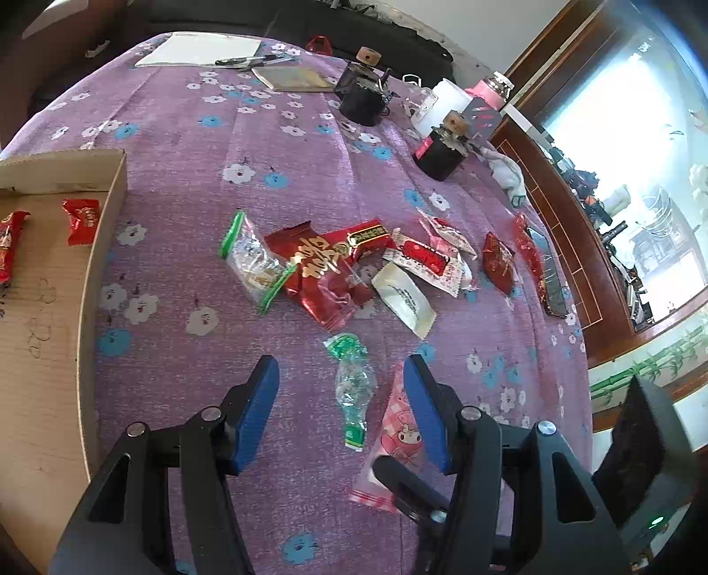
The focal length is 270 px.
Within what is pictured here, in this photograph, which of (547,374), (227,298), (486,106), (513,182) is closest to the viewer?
(227,298)

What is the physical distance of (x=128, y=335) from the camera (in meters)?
0.12

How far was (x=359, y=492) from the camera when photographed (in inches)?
5.12

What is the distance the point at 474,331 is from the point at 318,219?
0.17 m

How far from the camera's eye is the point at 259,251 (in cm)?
13.9

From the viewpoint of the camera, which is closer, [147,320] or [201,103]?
[147,320]

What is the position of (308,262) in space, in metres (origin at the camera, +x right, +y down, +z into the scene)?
(-0.020, -0.017, 0.165)

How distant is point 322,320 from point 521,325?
0.835ft

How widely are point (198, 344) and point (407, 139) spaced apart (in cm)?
37.4

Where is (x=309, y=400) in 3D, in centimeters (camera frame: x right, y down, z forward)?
(-1.8, 6.3, 14.7)

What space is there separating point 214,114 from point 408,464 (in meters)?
0.35

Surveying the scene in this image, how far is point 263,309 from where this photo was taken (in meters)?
0.15

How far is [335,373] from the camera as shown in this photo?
0.526 ft

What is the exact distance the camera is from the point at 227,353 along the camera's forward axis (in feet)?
0.45

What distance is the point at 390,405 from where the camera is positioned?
0.530ft

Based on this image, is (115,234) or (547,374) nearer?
(115,234)

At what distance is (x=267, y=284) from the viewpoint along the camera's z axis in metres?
0.14
